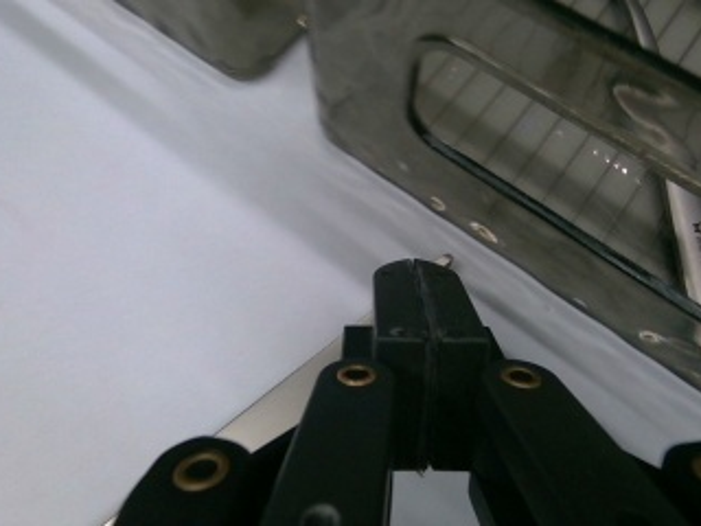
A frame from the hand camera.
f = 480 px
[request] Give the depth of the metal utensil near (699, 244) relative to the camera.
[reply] 13.6 centimetres
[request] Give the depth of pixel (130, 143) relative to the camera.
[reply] 15.5 centimetres
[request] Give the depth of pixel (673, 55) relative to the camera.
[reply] 16.1 centimetres
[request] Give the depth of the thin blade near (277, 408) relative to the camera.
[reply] 9.8 centimetres
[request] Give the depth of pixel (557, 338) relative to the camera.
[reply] 12.9 centimetres
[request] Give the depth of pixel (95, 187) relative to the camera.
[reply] 15.0 centimetres
